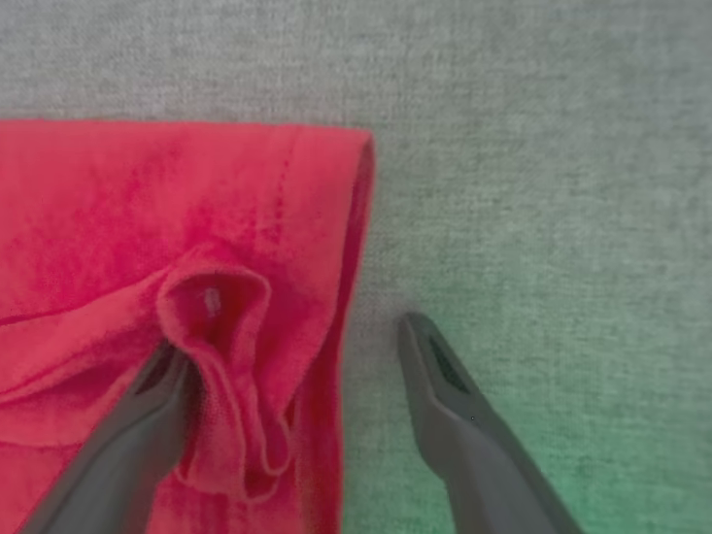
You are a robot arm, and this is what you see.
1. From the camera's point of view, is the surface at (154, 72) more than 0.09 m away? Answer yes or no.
Yes
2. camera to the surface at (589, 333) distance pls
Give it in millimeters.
About 100 mm
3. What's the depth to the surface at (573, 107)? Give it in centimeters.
About 9.8 cm
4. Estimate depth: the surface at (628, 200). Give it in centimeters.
About 9.7 cm
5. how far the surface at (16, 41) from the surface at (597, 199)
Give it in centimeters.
About 15.0 cm
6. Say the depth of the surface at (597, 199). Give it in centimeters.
About 9.8 cm
